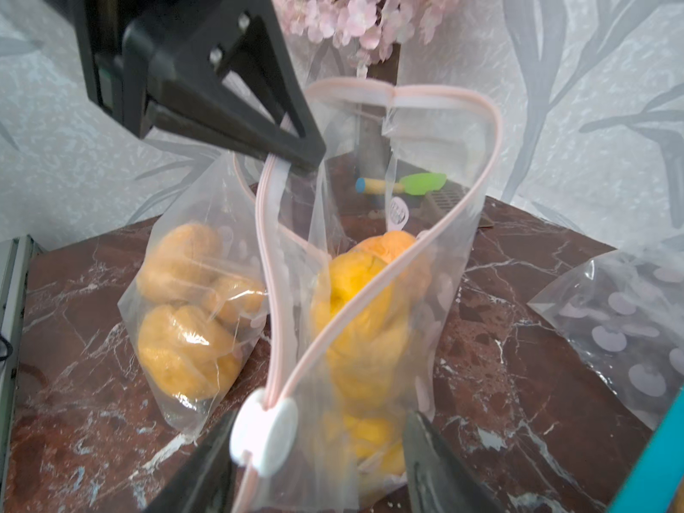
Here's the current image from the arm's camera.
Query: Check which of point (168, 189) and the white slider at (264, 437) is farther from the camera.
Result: Point (168, 189)
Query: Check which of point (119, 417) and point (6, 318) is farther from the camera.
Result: Point (6, 318)
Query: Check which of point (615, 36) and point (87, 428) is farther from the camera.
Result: Point (615, 36)
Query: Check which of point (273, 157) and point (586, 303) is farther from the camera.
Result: Point (586, 303)
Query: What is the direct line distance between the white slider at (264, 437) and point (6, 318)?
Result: About 46.6 cm
